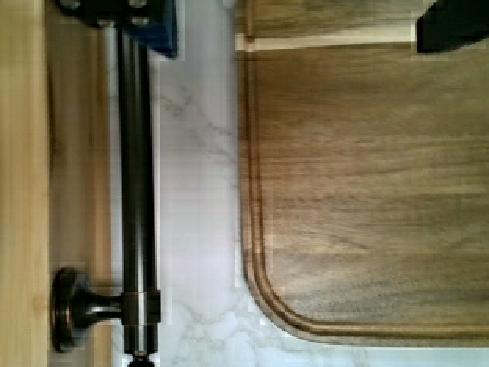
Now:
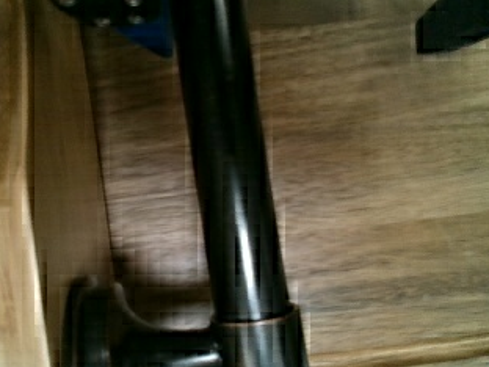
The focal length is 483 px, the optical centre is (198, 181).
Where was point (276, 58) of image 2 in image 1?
[481, 149]
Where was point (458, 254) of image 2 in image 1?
out of view
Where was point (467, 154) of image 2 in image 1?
out of view
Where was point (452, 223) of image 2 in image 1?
out of view
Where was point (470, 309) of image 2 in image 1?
out of view
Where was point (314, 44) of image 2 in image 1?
out of view
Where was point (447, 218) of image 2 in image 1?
out of view
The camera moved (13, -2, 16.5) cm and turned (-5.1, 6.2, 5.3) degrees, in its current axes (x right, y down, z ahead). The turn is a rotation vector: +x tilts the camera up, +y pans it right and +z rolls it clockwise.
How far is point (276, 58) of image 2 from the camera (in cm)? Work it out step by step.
Same point in image 1: (481, 149)
Lens distortion: small
With the camera's turn undone = (481, 149) rotated by (5.1, -6.2, -5.3) degrees = (412, 86)
Disparity in x = 412 - 276 = 136 px
Pixels from centre = 412 - 198 = 214 px
Depth = (focal length * move right - pixels from centre * move ahead) / disparity = (483 * 13 - 214 * 16.5) / 136 = (6279 - 3531) / 136 = 2748 / 136 = 20.2 cm
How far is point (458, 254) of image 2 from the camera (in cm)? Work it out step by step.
Same point in image 1: out of view, so can't triangulate
Depth ~ 20.3 cm
